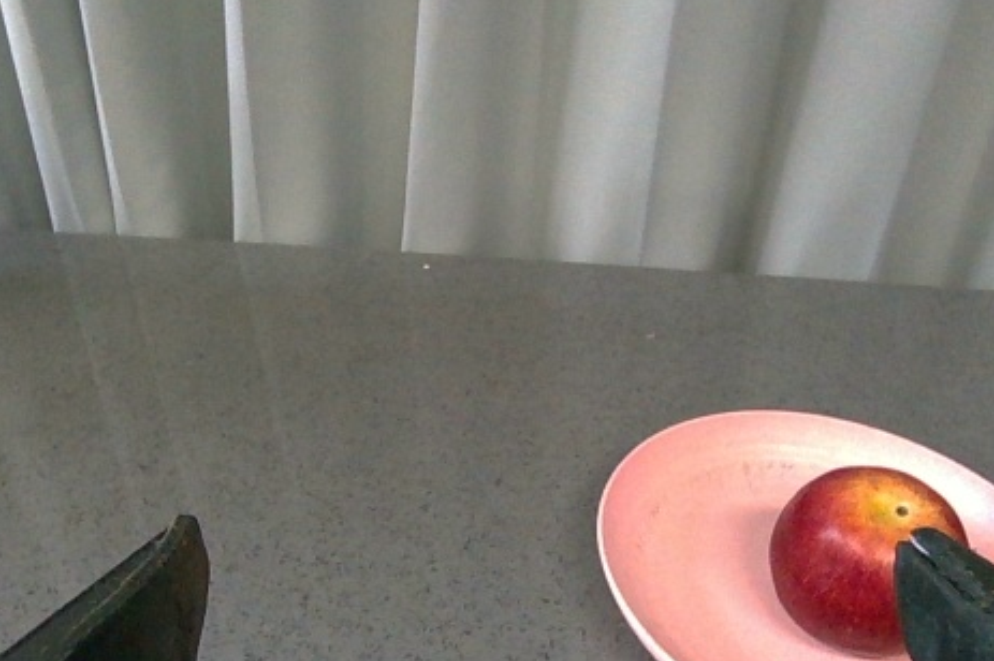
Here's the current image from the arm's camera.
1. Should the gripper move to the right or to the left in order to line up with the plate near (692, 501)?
right
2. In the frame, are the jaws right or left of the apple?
left
